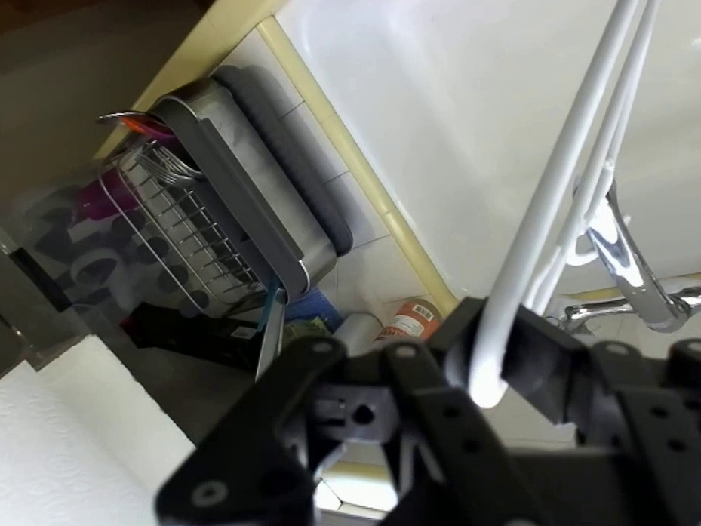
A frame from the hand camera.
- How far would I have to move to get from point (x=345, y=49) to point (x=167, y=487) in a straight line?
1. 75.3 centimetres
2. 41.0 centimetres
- 1.
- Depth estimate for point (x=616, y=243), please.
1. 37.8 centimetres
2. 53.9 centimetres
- 1.
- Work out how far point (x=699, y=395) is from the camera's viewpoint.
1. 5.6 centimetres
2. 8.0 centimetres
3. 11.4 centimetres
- 3.
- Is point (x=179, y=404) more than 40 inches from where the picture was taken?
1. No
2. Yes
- 2.
